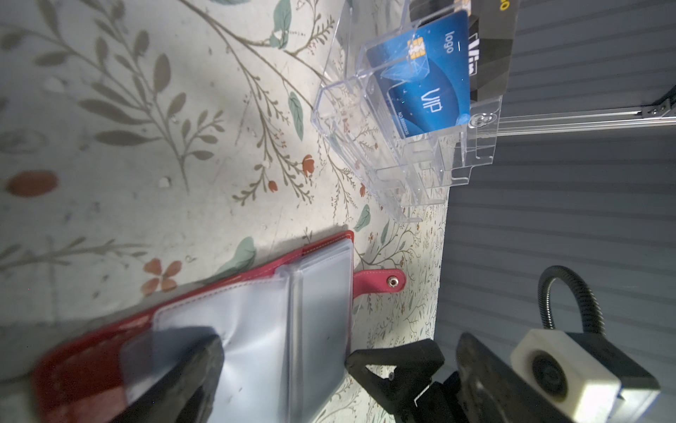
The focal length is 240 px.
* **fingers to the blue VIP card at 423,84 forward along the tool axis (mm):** 111
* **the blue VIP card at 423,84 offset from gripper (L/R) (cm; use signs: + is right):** 5.6
